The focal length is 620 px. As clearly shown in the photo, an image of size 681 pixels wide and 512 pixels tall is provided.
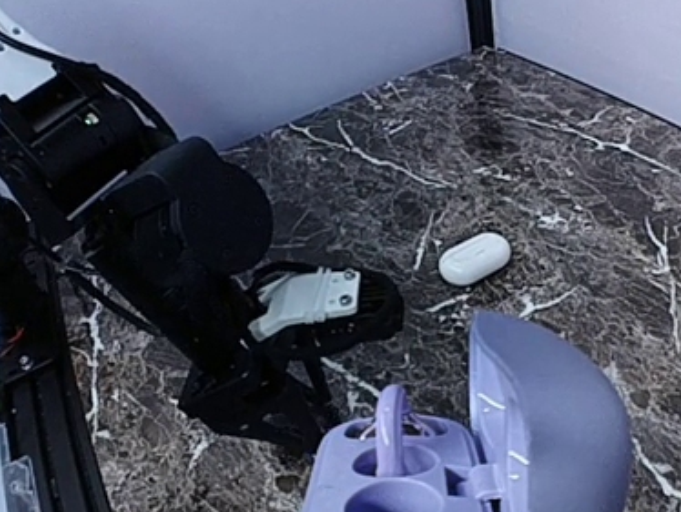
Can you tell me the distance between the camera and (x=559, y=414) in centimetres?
7.1

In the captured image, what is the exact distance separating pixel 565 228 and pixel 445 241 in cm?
11.6

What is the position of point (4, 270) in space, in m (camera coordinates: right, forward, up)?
(-0.330, 0.553, -0.016)

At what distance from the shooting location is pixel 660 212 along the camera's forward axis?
0.549 meters

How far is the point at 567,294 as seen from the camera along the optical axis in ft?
1.631

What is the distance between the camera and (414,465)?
93 mm

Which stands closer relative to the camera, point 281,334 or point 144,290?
point 144,290

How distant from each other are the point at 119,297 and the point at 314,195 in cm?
23.8

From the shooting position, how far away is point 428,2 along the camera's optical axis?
0.913 metres

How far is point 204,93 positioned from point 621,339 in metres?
0.617

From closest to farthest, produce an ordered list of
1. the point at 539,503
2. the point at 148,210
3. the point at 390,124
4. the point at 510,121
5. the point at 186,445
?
1. the point at 539,503
2. the point at 148,210
3. the point at 186,445
4. the point at 510,121
5. the point at 390,124

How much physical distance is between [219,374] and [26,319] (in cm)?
33.1

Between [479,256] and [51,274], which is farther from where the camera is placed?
[51,274]

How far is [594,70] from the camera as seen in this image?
0.780 metres

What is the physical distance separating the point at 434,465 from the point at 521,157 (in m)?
0.624

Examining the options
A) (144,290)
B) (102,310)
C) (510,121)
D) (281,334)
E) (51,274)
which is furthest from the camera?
(510,121)

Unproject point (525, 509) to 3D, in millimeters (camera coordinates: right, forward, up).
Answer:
(21, 66, -29)

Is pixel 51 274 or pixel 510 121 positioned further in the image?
pixel 510 121

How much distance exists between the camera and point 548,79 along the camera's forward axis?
31.89 inches

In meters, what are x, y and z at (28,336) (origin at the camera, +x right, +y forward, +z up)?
(-0.318, 0.578, -0.082)

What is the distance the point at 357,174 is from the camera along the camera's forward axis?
27.69 inches

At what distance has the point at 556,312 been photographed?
0.485 meters

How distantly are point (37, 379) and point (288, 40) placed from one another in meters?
0.553
